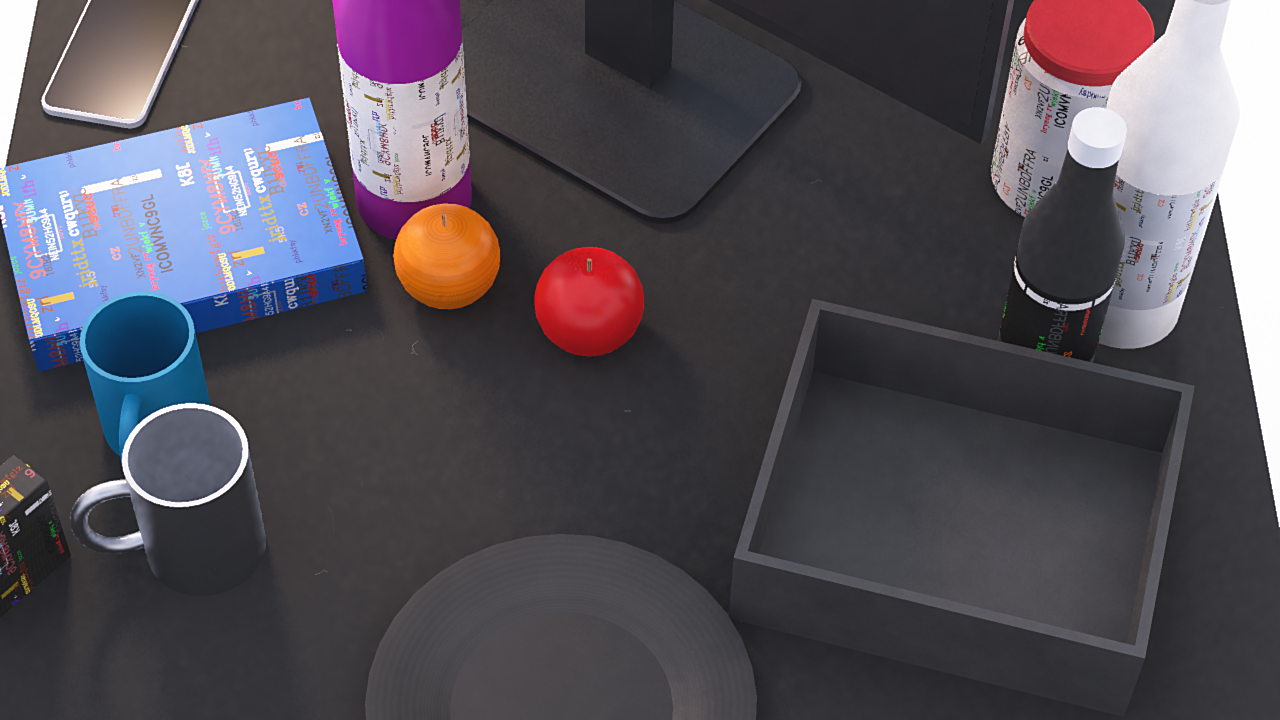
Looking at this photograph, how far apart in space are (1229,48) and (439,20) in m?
1.357

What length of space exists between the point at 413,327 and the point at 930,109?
35.2 centimetres

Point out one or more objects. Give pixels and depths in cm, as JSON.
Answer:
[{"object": "mug", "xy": [137, 351], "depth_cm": 152.8}, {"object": "bin", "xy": [964, 506], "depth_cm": 150.6}]

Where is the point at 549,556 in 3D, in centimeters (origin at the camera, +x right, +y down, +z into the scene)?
(-5.3, 11.5, 146.9)

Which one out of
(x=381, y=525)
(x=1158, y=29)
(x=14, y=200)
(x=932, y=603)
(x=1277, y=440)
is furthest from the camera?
(x=1277, y=440)

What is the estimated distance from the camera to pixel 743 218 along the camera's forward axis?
1641 mm

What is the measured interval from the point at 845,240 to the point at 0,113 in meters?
1.208

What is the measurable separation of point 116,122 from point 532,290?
1.026 ft

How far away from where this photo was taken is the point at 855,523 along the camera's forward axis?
149.8cm

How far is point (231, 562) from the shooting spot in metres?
1.447

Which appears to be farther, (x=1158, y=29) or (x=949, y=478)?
(x=1158, y=29)

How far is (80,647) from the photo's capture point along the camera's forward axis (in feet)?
4.733

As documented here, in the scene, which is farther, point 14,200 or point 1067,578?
point 14,200

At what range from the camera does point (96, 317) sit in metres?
1.479

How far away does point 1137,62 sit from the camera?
1.440 metres

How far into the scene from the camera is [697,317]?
1.592 m

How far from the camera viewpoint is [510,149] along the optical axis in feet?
5.491

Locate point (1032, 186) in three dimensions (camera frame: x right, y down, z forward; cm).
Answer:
(25.3, -11.2, 161.2)
